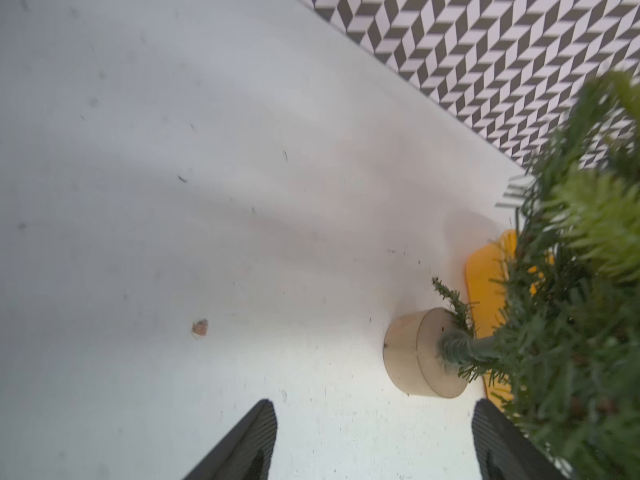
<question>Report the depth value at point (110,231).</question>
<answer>Roughly 0.202 m.</answer>
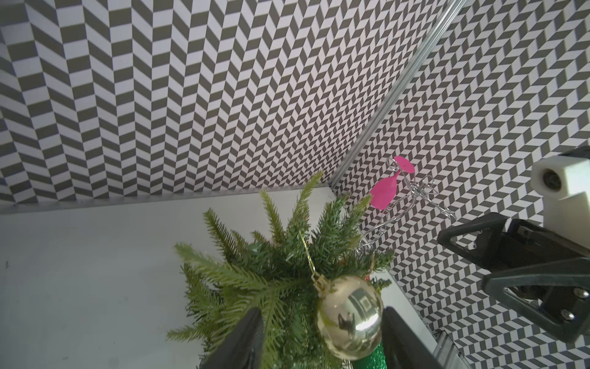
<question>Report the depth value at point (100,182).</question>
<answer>Roughly 0.449 m.</answer>
